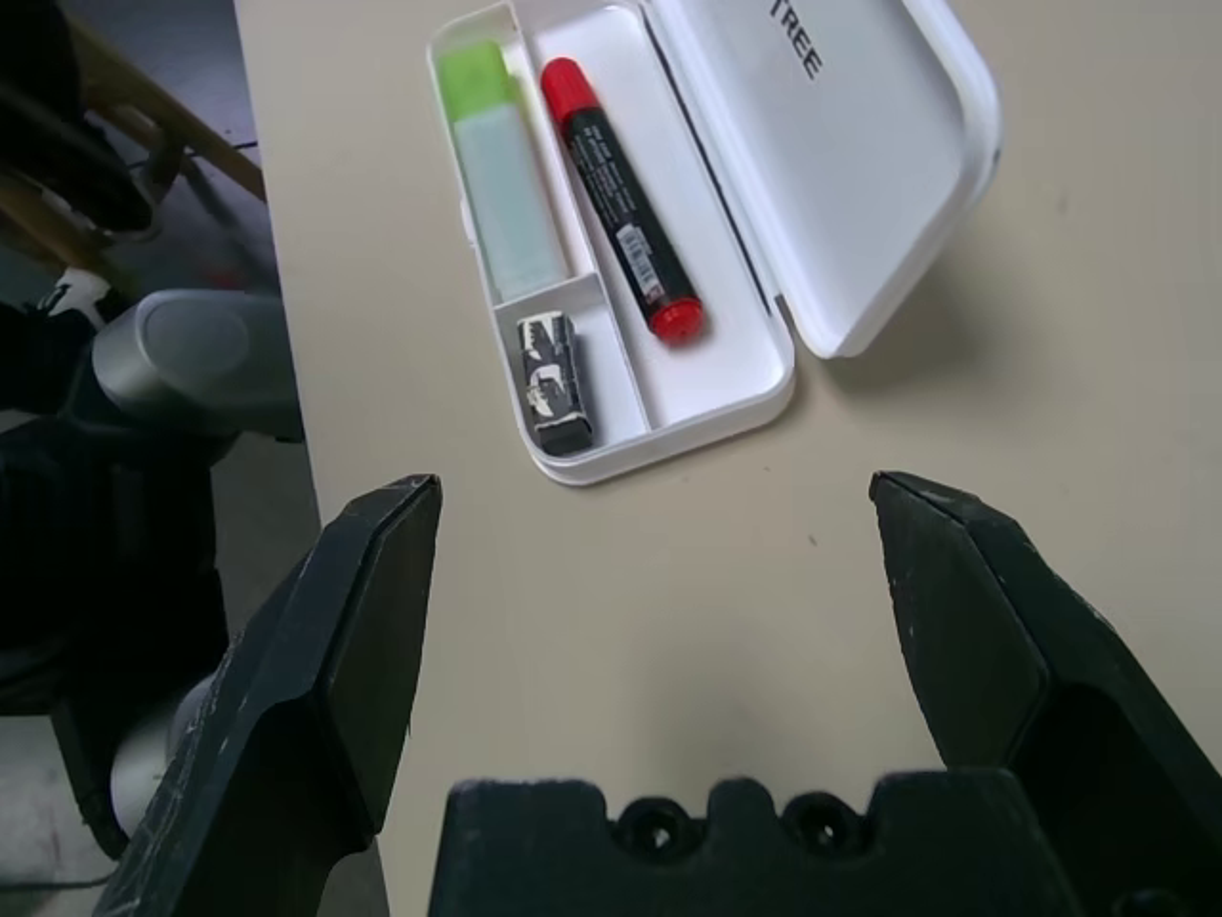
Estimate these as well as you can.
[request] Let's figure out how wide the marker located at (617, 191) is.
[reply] 0.016 meters
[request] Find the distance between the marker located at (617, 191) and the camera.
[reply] 0.253 meters
